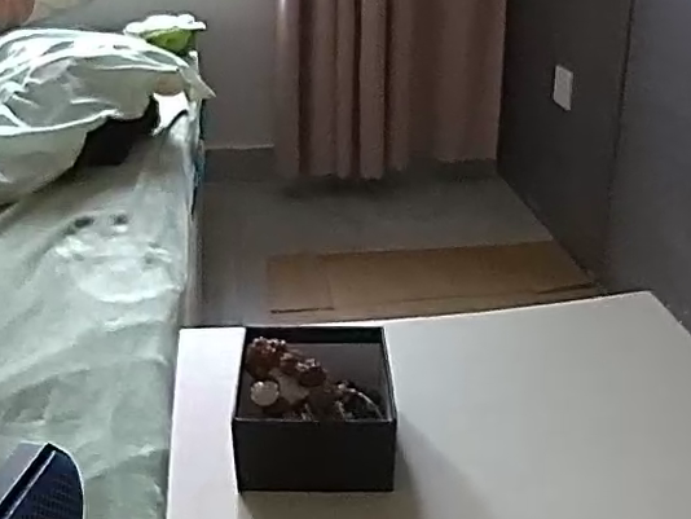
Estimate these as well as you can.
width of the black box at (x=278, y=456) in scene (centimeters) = 10.9
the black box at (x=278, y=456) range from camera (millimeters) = 473
